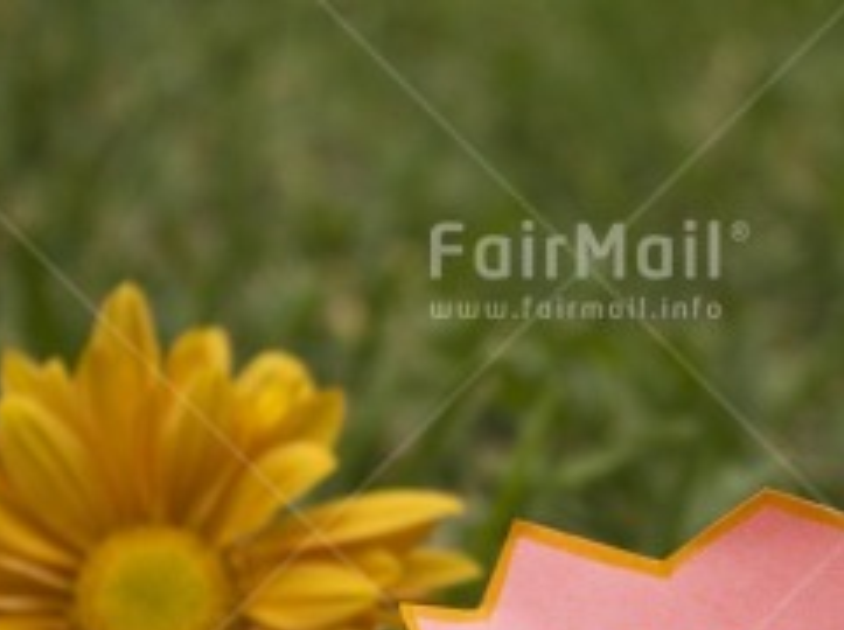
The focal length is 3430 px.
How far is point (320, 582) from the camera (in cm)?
43.1
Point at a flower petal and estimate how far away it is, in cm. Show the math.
Position in the image: (124, 393)
Edges: (120, 288), (131, 516)
Apparent size = √((131 - 120)² + (516 - 288)²) = 228 px
Physical size ≈ 2.9 cm
Distance from the camera = focal length × physical size / apparent size = 3430 × 2.9 / 228 = 43.6 cm
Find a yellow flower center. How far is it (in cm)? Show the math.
Position in the image: (152, 603)
Edges: (75, 614), (232, 593)
Apparent size = √((232 - 75)² + (614 - 593)²) = 158 px
Physical size ≈ 2.0 cm
Distance from the camera = focal length × physical size / apparent size = 3430 × 2.0 / 158 = 43.4 cm
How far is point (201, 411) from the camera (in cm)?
43.0
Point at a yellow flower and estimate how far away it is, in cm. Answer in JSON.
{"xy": [152, 568], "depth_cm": 43.0}
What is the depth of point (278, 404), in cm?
44.2
